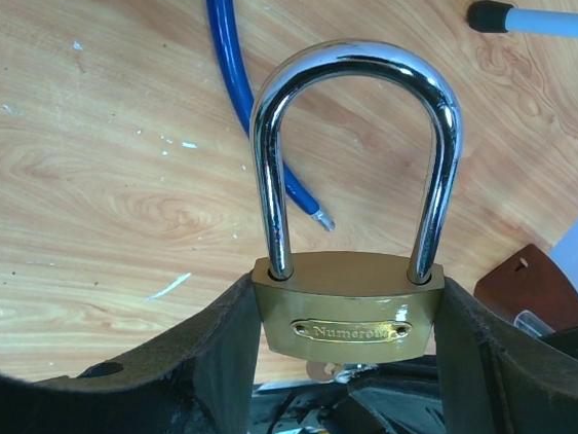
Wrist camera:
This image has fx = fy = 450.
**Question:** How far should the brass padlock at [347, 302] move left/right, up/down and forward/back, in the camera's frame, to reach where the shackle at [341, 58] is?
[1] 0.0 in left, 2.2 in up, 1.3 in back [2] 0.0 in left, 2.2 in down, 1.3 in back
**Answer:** [1]

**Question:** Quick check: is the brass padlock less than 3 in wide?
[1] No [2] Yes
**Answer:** [2]

